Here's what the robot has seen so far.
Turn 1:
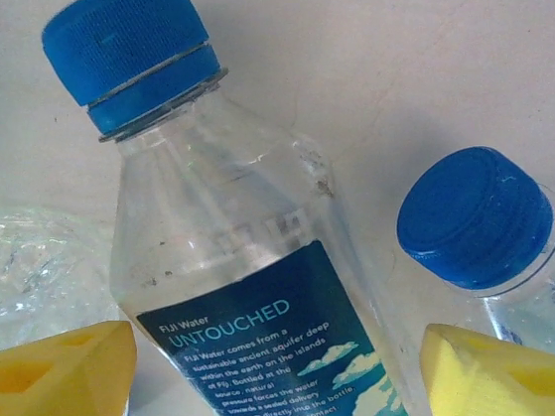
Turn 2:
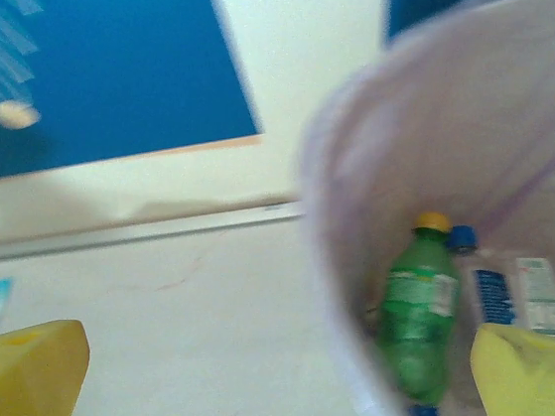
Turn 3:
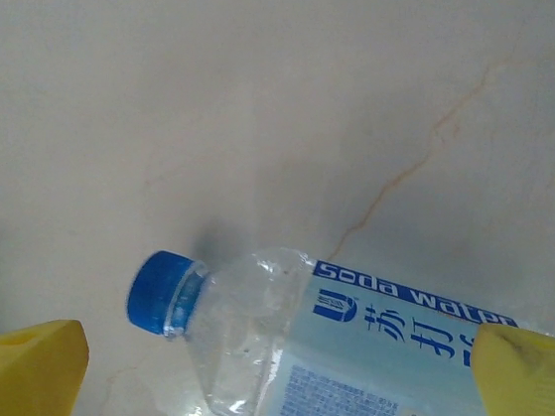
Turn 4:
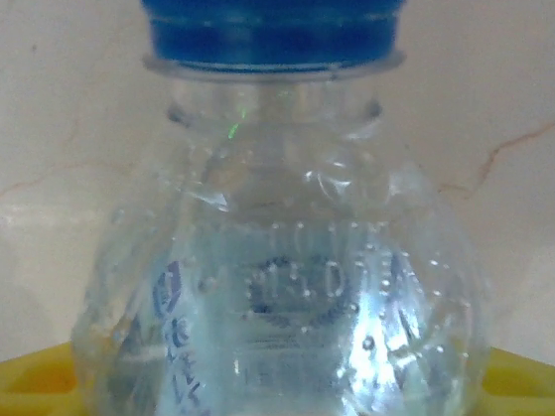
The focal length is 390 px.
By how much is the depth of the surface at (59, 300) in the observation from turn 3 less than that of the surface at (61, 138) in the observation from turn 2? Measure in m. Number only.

0.190

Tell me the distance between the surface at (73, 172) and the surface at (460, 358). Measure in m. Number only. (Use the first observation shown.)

0.114

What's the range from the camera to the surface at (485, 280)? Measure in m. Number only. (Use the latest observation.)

0.110

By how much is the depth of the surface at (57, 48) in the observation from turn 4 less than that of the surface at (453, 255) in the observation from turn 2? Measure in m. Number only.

0.322

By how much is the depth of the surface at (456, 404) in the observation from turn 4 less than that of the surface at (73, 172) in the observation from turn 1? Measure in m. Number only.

0.053

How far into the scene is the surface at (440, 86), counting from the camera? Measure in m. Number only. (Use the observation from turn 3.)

0.142

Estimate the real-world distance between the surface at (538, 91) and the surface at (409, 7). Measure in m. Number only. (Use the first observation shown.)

0.045

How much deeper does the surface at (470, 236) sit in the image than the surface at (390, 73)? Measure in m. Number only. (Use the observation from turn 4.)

0.024

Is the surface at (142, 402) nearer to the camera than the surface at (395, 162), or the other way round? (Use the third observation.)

surface at (395, 162)

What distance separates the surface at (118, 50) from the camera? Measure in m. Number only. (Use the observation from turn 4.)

0.074

